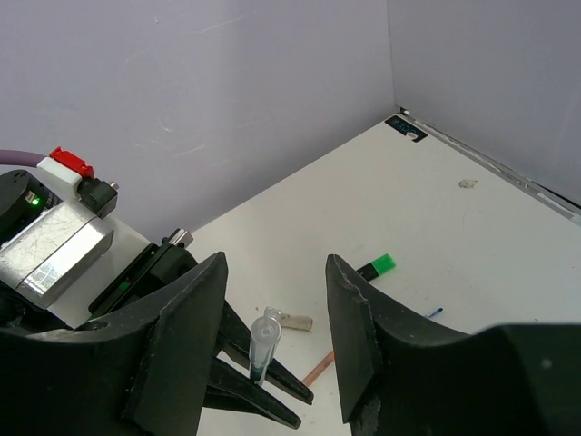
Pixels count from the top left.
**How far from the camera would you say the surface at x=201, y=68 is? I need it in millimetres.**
approx. 616 millimetres

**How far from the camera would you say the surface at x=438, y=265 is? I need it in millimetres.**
approx. 562 millimetres

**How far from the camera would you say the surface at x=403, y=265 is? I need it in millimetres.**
approx. 579 millimetres

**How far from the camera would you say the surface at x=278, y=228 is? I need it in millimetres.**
approx. 705 millimetres

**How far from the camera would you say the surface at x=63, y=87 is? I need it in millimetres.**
approx. 542 millimetres

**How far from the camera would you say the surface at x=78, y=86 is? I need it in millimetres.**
approx. 551 millimetres

